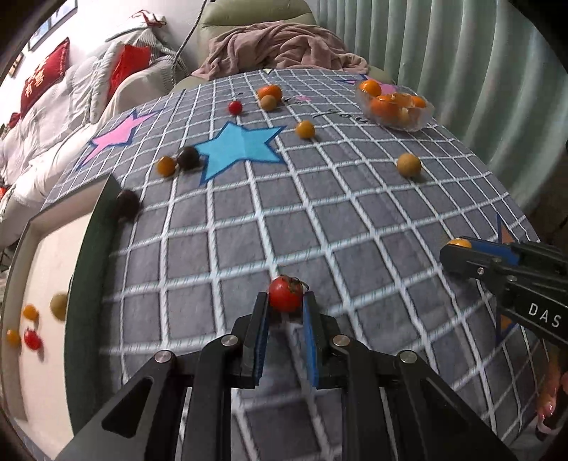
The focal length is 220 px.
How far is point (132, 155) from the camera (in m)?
0.24
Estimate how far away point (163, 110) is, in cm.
34.3
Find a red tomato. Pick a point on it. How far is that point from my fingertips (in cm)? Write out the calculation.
Where the fingertips would meet: at (286, 299), depth ≈ 13.1 cm
Red tomato: at (284, 290), depth ≈ 11.4 cm
Forward = object depth - fingertip depth = 11.4 - 13.1 = -1.7 cm
Right of the fingertips ≈ -0.1 cm
Down from the fingertips ≈ -0.9 cm
Distance = √(forward² + right² + down²) = √((-1.7)² + (-0.1)² + (-0.9)²) = 1.9 cm
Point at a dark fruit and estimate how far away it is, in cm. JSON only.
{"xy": [188, 156], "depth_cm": 19.7}
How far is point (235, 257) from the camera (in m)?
0.15
